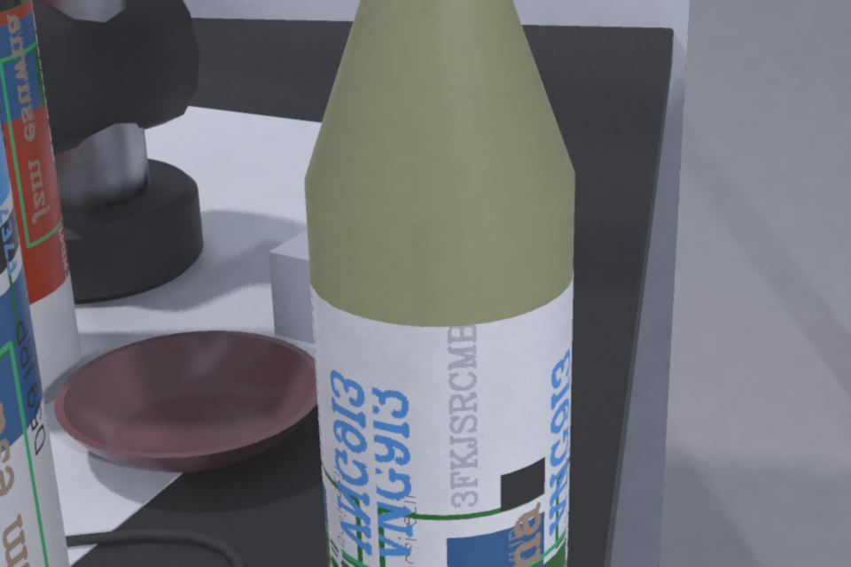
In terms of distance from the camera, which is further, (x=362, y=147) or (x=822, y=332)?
(x=822, y=332)

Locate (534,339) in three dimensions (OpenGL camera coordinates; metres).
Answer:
(0.023, -0.012, -0.296)

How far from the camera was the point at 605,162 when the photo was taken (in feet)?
2.403

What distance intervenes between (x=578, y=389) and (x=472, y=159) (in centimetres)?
23.7

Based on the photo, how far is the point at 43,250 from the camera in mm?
484

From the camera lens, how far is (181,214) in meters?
0.592

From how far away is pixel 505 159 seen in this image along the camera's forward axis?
0.280m

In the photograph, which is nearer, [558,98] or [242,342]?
[242,342]

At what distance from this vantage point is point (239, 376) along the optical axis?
500 mm

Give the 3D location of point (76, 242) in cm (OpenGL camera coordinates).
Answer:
(-14.3, 1.7, -56.4)

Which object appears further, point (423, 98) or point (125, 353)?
point (125, 353)

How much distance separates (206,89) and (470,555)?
0.620 m

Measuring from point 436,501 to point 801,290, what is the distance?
212.3 cm

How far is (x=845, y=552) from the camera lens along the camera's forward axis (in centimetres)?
163.7

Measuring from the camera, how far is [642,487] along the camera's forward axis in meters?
1.166

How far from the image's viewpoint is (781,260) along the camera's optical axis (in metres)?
2.446

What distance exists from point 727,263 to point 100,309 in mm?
1985
